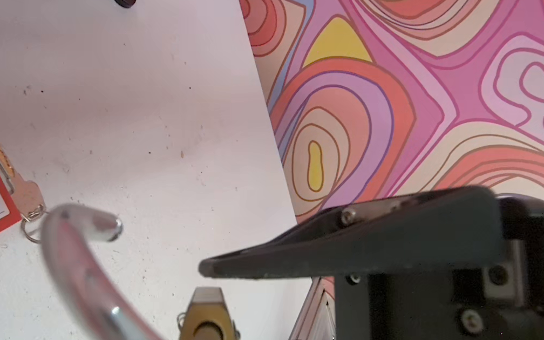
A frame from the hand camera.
farther object (the spot at <355, 6> | the spot at <65, 199>): spot at <355, 6>
larger camera distance the spot at <42, 311> or the spot at <176, 270>: spot at <176, 270>
the spot at <65, 199> / the spot at <198, 198> distance (centimetres): 18
direct distance the spot at <155, 210>–the spot at <176, 270> (centimetres): 6
less depth (the spot at <198, 198> vs the spot at <118, 25>): spot at <118, 25>
